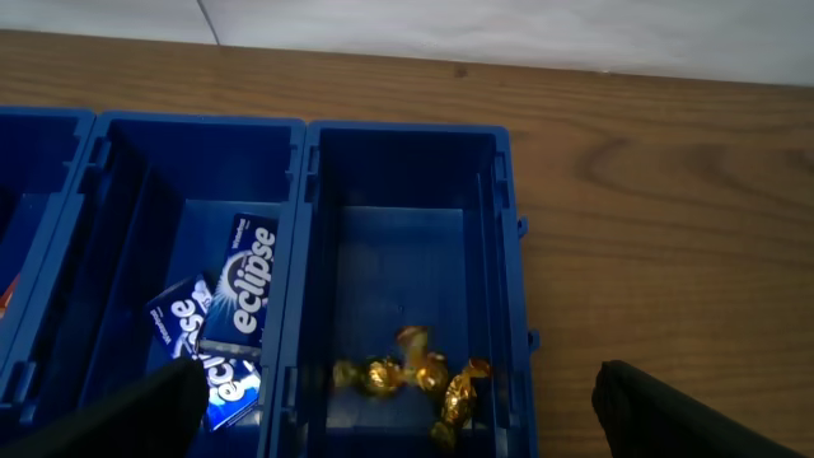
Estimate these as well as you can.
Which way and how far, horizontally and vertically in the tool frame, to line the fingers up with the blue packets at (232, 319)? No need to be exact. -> It's 9 cm left and 6 cm down in the gripper's frame.
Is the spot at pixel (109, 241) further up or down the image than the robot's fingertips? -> In the image, the spot at pixel (109, 241) appears further up.
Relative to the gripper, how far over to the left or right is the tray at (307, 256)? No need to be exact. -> Something like 4 cm left.
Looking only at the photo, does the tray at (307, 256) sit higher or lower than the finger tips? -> The tray at (307, 256) is higher in the photo.
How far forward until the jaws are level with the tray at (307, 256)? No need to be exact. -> Roughly 8 cm ahead of the tips.
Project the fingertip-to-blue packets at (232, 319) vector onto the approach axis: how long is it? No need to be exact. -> About 8 cm, forward only.
